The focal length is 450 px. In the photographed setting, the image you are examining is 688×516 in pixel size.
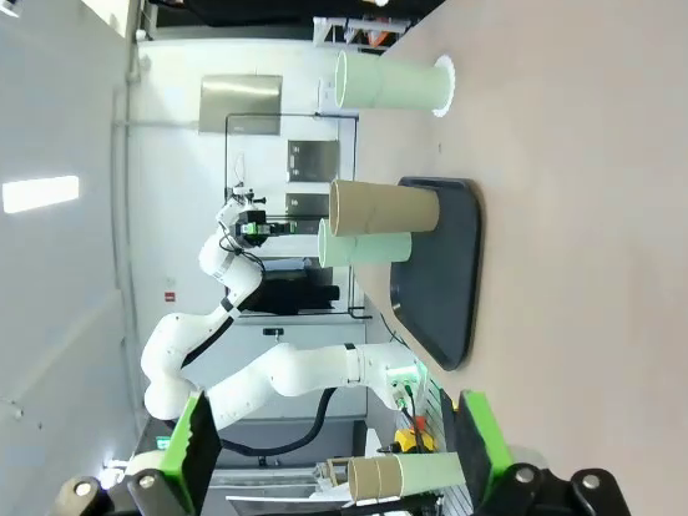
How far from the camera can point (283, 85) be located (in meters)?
4.19

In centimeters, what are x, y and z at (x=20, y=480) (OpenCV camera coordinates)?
(-186.5, 126.5, 190.0)

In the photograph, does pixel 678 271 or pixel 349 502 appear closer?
pixel 678 271

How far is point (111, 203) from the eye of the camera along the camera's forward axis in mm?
3816

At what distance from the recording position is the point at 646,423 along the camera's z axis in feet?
0.87

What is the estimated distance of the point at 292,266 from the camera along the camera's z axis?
4.35 m

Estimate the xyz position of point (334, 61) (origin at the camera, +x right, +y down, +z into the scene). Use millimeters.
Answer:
(-83, -1961, 4231)

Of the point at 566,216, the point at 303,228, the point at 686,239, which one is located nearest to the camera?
the point at 686,239

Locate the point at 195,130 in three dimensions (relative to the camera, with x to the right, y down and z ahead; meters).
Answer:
(-1.438, -1.255, 4.126)

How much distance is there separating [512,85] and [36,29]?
9.549 feet

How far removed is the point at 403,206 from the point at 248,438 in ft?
16.35

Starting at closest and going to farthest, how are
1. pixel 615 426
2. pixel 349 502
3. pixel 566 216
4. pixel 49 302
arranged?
pixel 615 426 → pixel 566 216 → pixel 349 502 → pixel 49 302

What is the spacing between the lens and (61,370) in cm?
265.7

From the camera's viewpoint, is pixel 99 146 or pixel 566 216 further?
pixel 99 146

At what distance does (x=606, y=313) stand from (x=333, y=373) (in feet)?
2.74

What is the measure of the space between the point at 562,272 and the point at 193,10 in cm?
241.3

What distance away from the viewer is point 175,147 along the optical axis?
412.0cm

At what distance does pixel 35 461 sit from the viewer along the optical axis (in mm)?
2109

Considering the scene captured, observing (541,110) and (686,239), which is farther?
(541,110)

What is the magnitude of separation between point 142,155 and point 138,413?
2726 mm

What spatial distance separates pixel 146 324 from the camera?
4.32 meters

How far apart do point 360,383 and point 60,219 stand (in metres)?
2.69

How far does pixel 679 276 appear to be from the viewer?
24.7cm
